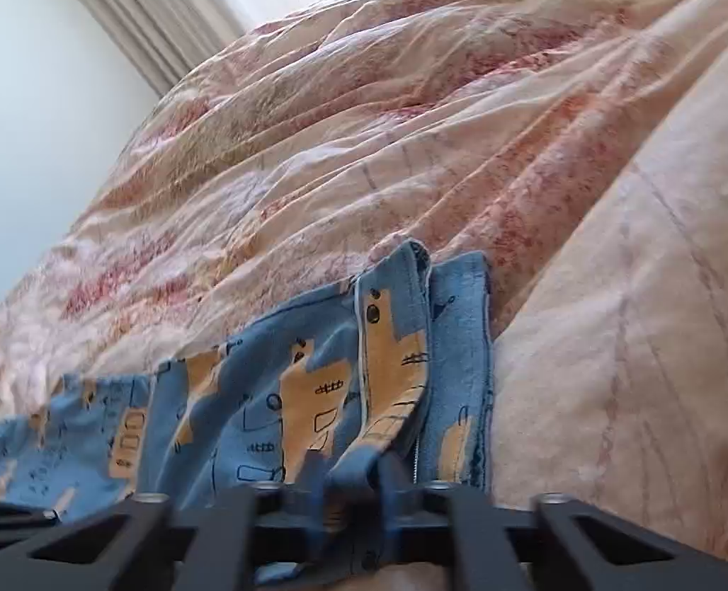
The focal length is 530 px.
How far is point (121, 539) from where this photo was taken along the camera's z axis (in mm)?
67

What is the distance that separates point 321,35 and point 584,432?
3.098 feet

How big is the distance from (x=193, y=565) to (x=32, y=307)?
0.918 meters

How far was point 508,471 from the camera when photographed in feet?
0.440

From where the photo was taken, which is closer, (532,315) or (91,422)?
(532,315)

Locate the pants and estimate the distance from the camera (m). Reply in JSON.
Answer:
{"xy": [289, 408], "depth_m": 0.236}

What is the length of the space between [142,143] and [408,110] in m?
0.975

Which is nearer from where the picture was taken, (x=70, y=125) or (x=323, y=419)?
(x=323, y=419)

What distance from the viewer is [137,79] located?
258.2cm

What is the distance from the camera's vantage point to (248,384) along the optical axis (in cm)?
26.5

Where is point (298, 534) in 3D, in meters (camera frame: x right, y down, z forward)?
(-0.012, 0.042, 0.087)

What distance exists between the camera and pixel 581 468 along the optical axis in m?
0.122

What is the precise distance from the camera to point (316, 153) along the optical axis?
465mm

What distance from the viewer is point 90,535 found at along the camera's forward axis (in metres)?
0.069

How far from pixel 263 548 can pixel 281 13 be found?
277.0 centimetres

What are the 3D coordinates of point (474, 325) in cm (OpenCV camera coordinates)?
(4.0, 1.0, 18.8)

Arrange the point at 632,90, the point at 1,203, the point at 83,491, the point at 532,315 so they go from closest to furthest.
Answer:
the point at 532,315, the point at 632,90, the point at 83,491, the point at 1,203

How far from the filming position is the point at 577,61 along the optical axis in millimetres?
295
